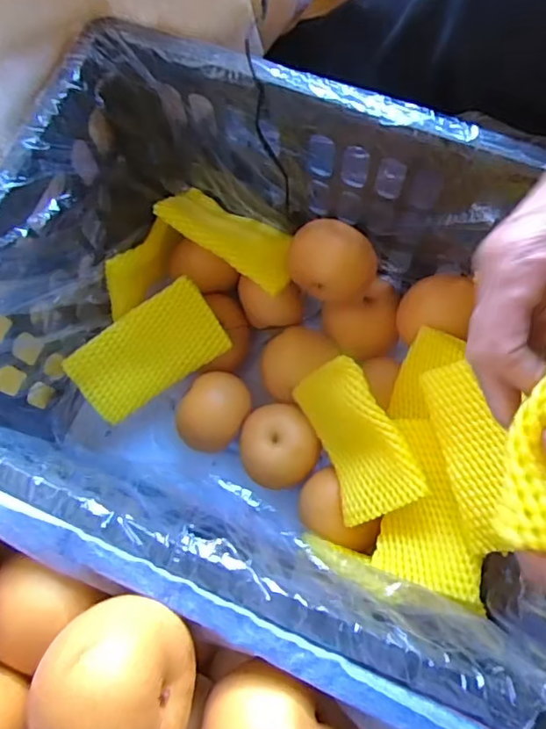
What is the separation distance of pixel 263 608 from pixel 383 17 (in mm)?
440

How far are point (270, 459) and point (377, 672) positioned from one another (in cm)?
25.4

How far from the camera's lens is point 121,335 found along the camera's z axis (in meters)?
0.539

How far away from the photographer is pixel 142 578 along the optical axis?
0.323 m

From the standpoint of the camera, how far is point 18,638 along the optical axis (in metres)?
0.335

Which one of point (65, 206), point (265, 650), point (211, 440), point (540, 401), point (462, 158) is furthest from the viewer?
point (211, 440)

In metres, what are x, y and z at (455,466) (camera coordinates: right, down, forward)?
(0.147, 0.082, 0.450)

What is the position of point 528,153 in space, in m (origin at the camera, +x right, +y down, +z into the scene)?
(0.174, -0.144, 0.382)

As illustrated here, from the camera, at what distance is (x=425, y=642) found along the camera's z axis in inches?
12.55

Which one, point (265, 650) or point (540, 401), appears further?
point (265, 650)

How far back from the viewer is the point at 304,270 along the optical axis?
51.9 centimetres

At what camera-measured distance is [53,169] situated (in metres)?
0.426

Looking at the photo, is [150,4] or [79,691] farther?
[150,4]

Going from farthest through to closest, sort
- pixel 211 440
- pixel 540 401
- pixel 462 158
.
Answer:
1. pixel 211 440
2. pixel 462 158
3. pixel 540 401

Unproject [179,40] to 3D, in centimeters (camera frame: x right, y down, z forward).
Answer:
(-7.0, -24.3, 42.0)

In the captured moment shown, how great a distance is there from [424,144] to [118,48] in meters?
0.243

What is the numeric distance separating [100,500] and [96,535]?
0.071 ft

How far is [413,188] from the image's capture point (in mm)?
456

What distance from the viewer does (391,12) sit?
0.435m

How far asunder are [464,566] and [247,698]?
21.3 cm

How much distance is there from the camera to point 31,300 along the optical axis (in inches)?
17.63

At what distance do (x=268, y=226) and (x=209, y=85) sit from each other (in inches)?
6.73

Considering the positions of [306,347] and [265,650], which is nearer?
[265,650]
